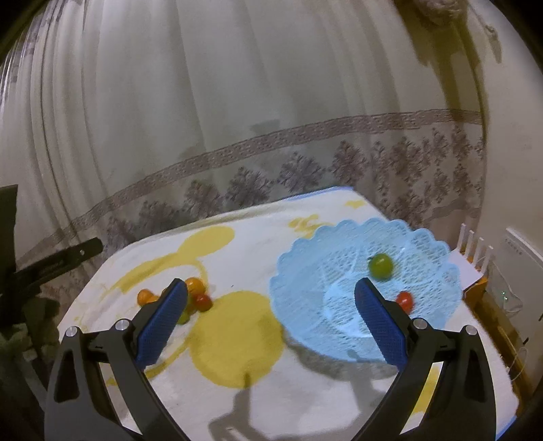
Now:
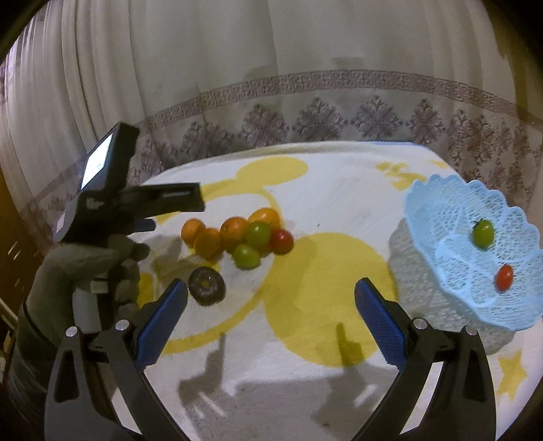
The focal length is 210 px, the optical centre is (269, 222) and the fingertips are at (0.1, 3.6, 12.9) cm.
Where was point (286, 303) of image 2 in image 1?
[205, 347]
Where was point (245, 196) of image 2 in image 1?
[182, 267]
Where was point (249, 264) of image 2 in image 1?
[181, 320]
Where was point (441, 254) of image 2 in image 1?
[330, 296]
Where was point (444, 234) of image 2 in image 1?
[339, 276]
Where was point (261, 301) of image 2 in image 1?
[188, 346]
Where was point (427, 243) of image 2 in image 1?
[315, 288]
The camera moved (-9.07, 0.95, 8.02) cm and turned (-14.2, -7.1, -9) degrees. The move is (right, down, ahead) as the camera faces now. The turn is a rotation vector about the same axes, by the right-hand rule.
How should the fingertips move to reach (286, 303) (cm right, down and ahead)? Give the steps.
Match in image 1: (205, 347)
Lens distortion: too large to triangulate
Estimated depth ≈ 19.3 cm
Right of the camera ≈ 1.7 cm
Down from the camera ≈ 8.0 cm
From the fingertips = (right, down, depth) − fingertips = (1.7, 8.0, 19.3) − (0.1, 3.6, 12.9) = (1.6, 4.4, 6.4) cm
Would closing now pinch that exact spot? no
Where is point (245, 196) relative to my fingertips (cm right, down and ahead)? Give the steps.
Match in image 1: (182, 267)
Lens distortion: too large to triangulate
Estimated depth ≈ 35.4 cm
Right of the camera = (x − centre x) × depth / focal length = (245 − 269) × 35.4 / 210 = -4.0 cm
Down from the camera = (y − centre y) × depth / focal length = (196 − 222) × 35.4 / 210 = -4.4 cm
From the fingertips = (right, down, depth) − fingertips = (-4.0, -4.4, 35.4) − (0.1, 3.6, 12.9) = (-4.1, -8.0, 22.5) cm
Would closing now pinch that exact spot? no
